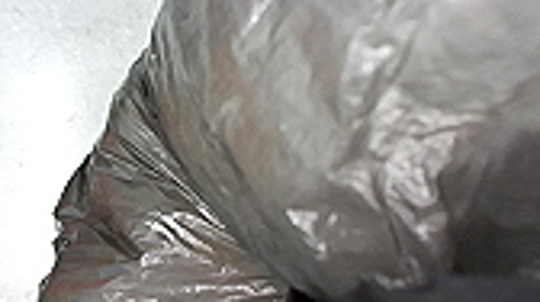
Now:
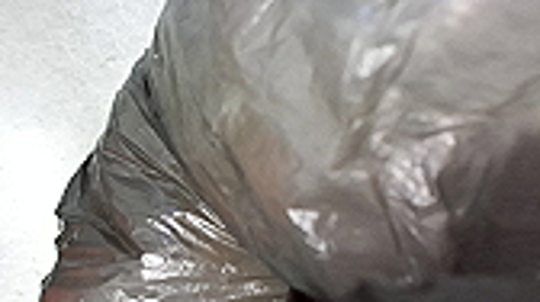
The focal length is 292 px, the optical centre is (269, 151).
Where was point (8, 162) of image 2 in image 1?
[42, 56]
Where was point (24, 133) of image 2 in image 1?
[68, 37]
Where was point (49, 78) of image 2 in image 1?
[112, 1]
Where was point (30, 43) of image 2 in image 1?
out of view
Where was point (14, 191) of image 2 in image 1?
[35, 83]
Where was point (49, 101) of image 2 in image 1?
[103, 19]
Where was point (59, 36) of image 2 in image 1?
out of view
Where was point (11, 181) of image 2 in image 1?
[37, 74]
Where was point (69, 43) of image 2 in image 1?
out of view
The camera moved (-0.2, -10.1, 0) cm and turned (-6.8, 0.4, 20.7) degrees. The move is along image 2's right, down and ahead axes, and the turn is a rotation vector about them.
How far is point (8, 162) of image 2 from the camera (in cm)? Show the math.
Same point in image 1: (42, 56)
Lens distortion: small
Without the rotation = (42, 56) rotated by (6.8, -0.4, -20.7) degrees = (6, 108)
Shift in y = 108 - 162 = -54 px
Pixels from centre = 108 - 151 = -43 px
Depth = (focal length * move down - pixels from centre * move ahead) / shift = (292 * (-10.1) - (-43) * 0) / (-54) = (-2949.2 - 0) / (-54) = -2949.2 / (-54) = 54.6 cm
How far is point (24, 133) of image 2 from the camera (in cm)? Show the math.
Same point in image 1: (68, 37)
Lens distortion: small
Without the rotation = (68, 37) rotated by (6.8, -0.4, -20.7) degrees = (22, 80)
Shift in y = 80 - 133 = -53 px
Pixels from centre = 80 - 151 = -71 px
Depth = (focal length * move down - pixels from centre * move ahead) / shift = (292 * (-10.1) - (-71) * 0) / (-53) = (-2949.2 - 0) / (-53) = -2949.2 / (-53) = 55.6 cm
